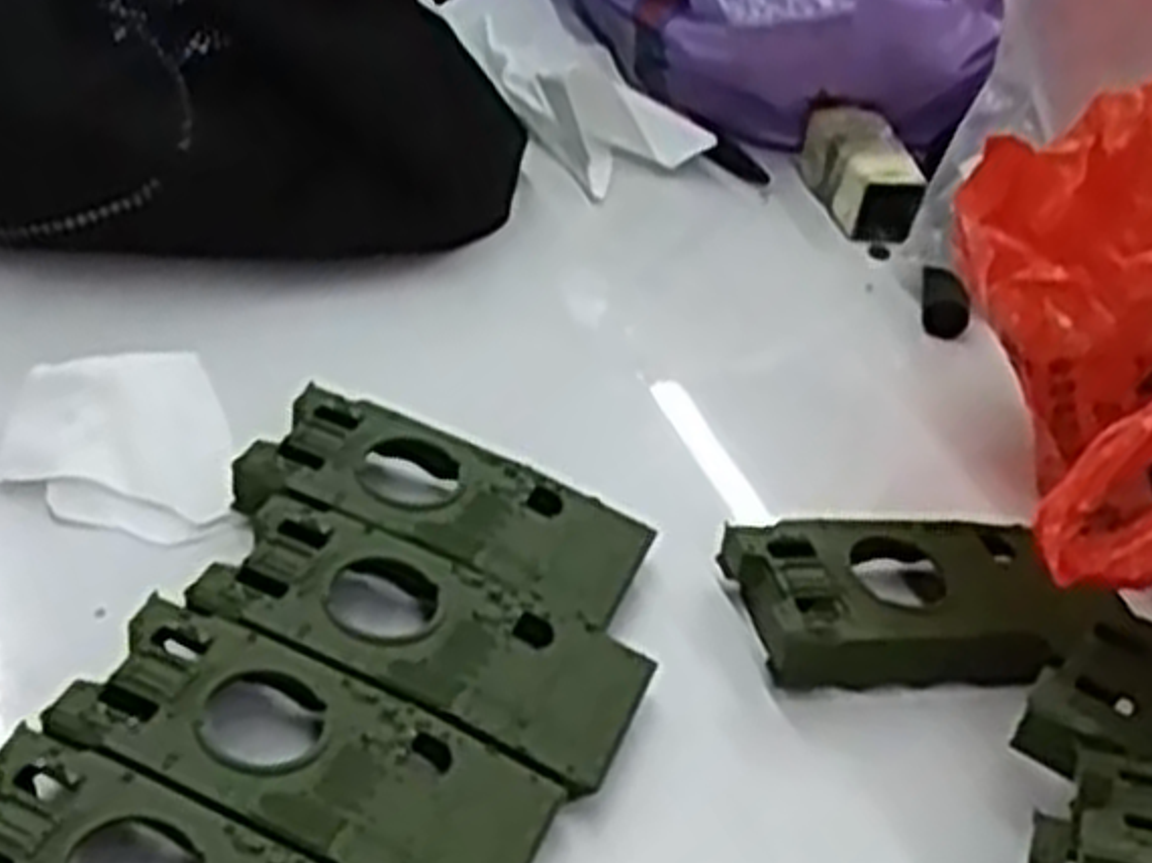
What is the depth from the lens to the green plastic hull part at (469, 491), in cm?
41.1
